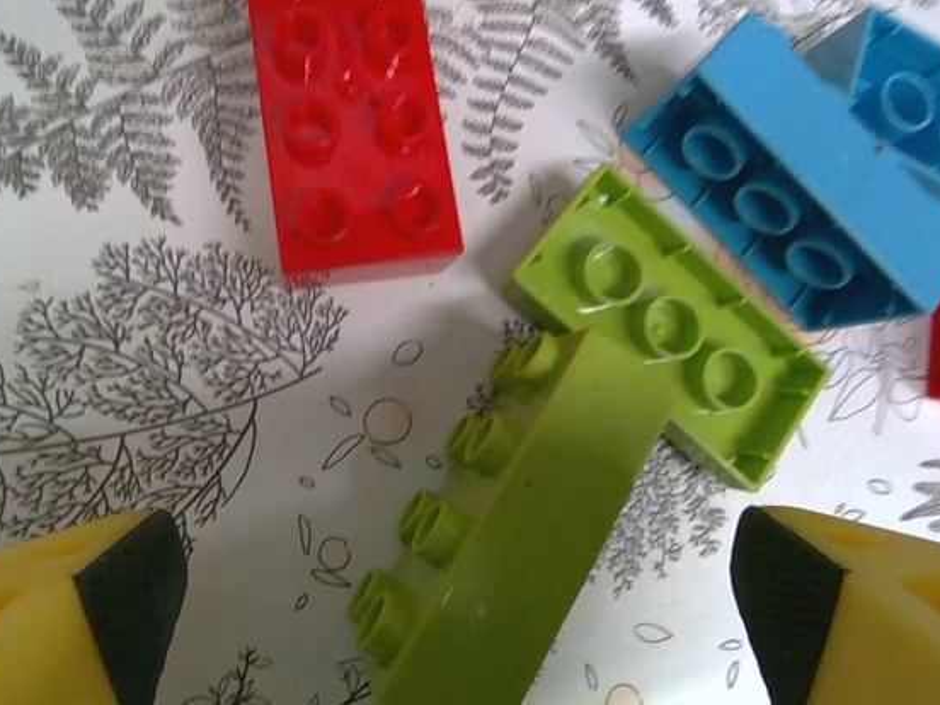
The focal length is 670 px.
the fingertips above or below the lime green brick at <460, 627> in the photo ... above
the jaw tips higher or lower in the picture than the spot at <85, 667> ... higher
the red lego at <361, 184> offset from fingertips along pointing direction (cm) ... 4.2
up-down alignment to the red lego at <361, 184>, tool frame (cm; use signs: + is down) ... -3.9
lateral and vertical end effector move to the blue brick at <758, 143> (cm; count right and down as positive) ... [+5.9, -4.3]
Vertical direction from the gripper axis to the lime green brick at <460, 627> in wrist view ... down
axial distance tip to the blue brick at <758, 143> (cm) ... 5.9
